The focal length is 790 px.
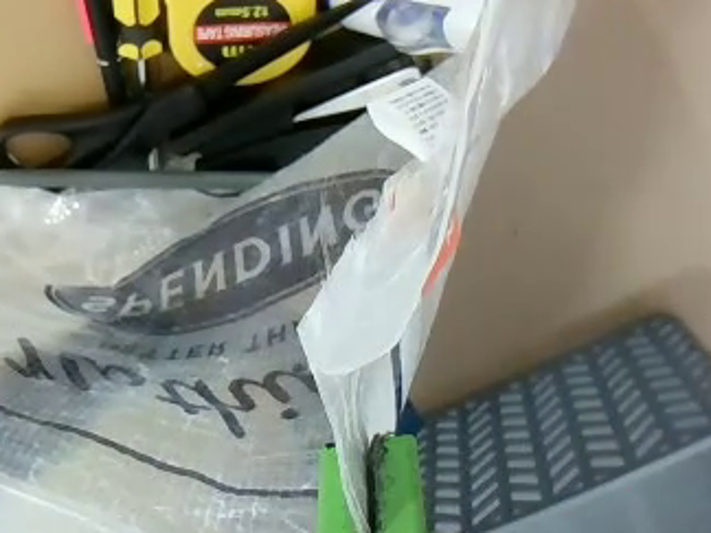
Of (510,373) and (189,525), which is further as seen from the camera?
(510,373)

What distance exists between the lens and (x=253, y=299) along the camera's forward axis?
0.857ft

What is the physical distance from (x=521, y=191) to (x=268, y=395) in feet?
0.690

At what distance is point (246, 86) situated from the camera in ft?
1.062

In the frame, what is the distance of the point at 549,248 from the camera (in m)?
0.396

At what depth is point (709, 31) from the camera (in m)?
0.356

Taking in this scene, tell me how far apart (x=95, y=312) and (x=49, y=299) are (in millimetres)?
19

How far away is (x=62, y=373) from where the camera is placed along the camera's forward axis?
225 mm

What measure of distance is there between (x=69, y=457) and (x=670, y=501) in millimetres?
377

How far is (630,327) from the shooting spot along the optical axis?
1.327 ft

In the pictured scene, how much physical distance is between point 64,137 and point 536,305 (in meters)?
0.245

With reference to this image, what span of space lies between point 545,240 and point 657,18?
0.124m

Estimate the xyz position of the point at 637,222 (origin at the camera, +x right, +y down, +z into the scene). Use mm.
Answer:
(143, -23, 390)

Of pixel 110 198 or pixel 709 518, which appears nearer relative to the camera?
pixel 110 198

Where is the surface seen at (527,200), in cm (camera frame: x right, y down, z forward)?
(8.5, -3.3, 38.9)

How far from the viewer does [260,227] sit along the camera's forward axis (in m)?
0.282

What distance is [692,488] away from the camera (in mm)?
436

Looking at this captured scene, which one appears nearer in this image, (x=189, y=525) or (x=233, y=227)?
(x=189, y=525)

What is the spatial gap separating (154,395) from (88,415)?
0.079 feet

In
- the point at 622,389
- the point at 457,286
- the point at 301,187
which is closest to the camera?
the point at 301,187

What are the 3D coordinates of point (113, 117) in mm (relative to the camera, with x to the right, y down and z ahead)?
(-102, -64, 324)

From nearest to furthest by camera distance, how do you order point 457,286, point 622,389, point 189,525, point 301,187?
point 189,525
point 301,187
point 622,389
point 457,286

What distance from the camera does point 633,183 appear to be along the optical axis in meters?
0.383
